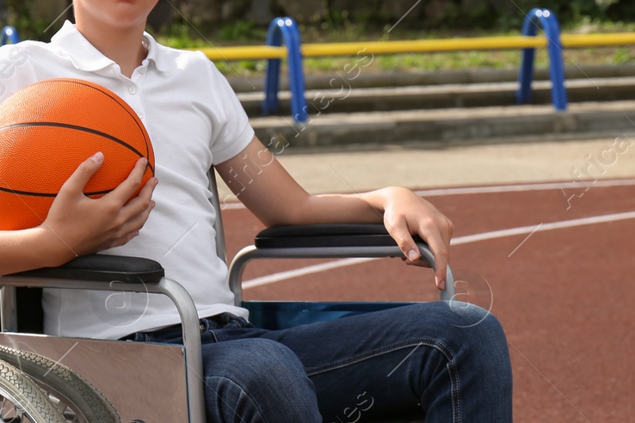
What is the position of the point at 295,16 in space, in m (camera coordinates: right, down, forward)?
(-0.23, -2.08, 15.64)

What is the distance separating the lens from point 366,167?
11.0 m

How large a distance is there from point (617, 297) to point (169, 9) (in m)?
9.05

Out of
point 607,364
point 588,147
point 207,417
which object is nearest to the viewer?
point 207,417

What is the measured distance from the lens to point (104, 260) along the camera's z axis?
2.61m

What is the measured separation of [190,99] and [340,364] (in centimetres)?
67

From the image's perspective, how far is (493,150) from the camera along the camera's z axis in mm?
11736

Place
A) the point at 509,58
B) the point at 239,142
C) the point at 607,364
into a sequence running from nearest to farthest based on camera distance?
1. the point at 239,142
2. the point at 607,364
3. the point at 509,58

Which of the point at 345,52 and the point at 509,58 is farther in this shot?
the point at 509,58

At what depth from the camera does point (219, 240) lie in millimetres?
3189

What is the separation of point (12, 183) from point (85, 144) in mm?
156

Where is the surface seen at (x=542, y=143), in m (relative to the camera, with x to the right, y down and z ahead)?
(1.84, -0.56, 12.05)

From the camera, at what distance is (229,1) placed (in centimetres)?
1531

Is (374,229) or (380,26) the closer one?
(374,229)

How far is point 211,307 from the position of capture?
299 centimetres

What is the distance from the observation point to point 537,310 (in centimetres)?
653

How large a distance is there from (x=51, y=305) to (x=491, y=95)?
1048 cm

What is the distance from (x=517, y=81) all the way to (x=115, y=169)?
1131cm

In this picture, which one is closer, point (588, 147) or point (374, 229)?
point (374, 229)

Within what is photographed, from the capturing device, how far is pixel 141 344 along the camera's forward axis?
269 cm

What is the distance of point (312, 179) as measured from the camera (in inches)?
414

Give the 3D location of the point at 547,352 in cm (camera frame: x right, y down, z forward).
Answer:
(90, 55, 585)

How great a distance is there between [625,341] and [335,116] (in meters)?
6.82
